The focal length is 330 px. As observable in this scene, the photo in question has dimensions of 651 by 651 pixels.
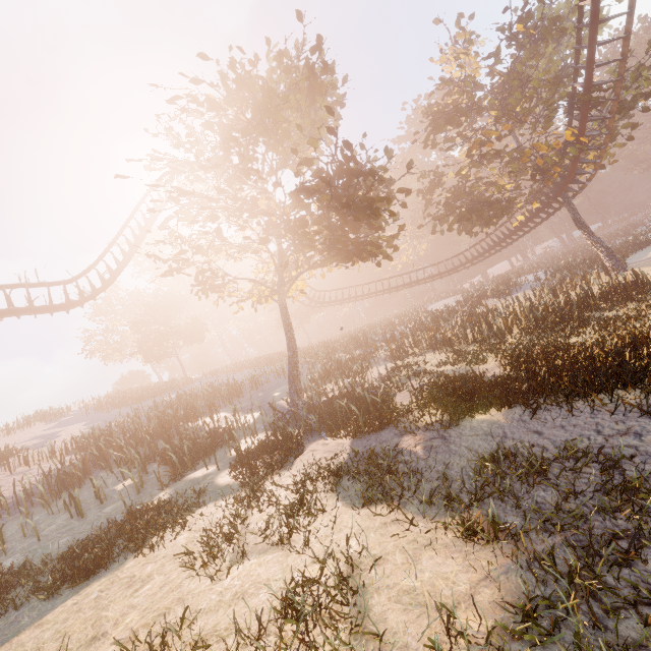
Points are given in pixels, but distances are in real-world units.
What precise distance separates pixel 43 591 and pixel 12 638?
1.26m

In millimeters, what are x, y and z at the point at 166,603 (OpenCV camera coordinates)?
(-2686, 4694, 5492)

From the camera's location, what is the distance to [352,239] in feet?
43.8

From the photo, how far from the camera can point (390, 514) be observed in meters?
5.73

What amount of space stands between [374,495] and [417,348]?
1515 centimetres

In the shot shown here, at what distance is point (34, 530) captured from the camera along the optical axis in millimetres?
10172

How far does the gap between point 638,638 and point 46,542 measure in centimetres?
1296

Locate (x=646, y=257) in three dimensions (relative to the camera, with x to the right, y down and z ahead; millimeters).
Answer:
(24987, -5267, 25344)

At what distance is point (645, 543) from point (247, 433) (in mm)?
11990

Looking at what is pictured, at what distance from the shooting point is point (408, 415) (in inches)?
388

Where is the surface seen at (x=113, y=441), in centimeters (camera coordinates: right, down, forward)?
(-1117, 613, 1714)

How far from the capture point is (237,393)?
21.3 m

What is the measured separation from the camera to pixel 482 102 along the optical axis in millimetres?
28703

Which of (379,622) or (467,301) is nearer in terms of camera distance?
(379,622)

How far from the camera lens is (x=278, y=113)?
41.7ft

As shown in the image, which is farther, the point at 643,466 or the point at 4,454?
the point at 4,454

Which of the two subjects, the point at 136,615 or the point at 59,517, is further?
the point at 59,517

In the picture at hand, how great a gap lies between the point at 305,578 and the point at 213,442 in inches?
350

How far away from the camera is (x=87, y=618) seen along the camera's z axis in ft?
18.9

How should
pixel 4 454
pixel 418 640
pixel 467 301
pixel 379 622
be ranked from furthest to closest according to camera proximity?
1. pixel 467 301
2. pixel 4 454
3. pixel 379 622
4. pixel 418 640

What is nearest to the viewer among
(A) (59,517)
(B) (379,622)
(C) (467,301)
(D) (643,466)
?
(B) (379,622)

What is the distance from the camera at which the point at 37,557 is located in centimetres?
859

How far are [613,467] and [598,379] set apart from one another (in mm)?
3648
